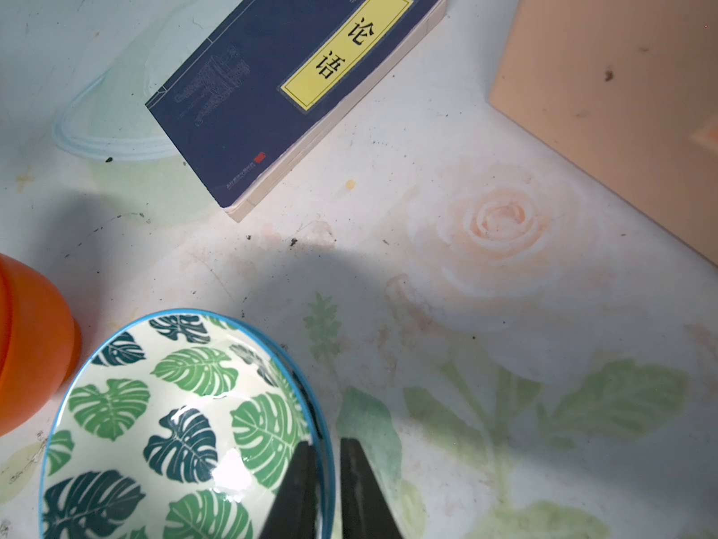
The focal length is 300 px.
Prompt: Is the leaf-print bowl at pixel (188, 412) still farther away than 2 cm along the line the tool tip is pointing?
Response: Yes

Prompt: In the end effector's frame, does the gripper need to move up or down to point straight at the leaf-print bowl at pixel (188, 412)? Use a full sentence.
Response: For pointing at the leaf-print bowl at pixel (188, 412), the required vertical shift in the end effector's frame is down.

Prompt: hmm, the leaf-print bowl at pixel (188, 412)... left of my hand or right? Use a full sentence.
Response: With the gripper as reference, the leaf-print bowl at pixel (188, 412) sits to the left.

